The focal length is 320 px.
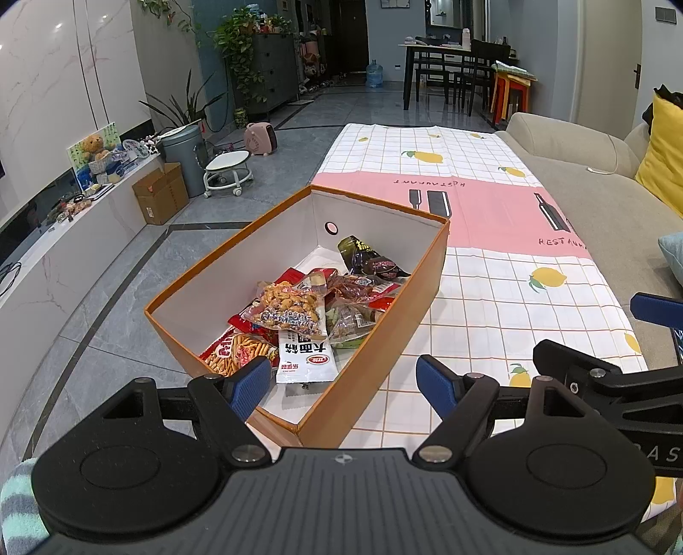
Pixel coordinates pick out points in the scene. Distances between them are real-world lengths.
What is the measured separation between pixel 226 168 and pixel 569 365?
165.5cm

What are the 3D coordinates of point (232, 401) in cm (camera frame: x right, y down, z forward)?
(-3.7, 3.9, 9.7)

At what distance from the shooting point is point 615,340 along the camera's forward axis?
1.077 feet

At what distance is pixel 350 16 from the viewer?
3.819 meters

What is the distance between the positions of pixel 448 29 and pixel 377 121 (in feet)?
9.756

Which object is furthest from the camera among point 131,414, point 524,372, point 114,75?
point 114,75

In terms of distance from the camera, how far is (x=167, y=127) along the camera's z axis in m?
1.673

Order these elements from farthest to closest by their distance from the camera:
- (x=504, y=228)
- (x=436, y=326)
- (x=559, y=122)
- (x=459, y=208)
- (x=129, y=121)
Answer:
(x=129, y=121), (x=559, y=122), (x=459, y=208), (x=504, y=228), (x=436, y=326)

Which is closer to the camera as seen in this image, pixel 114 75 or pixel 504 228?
pixel 504 228

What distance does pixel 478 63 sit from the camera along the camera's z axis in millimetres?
2460

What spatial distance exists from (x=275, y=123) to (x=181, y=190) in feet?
5.188

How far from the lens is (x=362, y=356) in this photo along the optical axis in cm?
23.9

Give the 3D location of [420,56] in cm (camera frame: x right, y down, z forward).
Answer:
(83.4, -249.0, 274.4)

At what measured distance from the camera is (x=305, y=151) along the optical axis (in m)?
1.990

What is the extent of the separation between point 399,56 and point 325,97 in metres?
1.472

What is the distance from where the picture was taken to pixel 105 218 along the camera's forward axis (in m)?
1.155

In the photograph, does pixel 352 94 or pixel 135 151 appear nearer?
pixel 135 151

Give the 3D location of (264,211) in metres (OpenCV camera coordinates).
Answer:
(-0.368, -0.340, 1.414)

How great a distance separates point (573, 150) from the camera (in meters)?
0.848

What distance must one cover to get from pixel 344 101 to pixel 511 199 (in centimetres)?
334.4

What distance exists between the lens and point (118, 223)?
1245 millimetres

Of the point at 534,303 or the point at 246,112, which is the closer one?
the point at 534,303

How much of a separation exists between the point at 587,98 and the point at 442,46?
5.018 feet
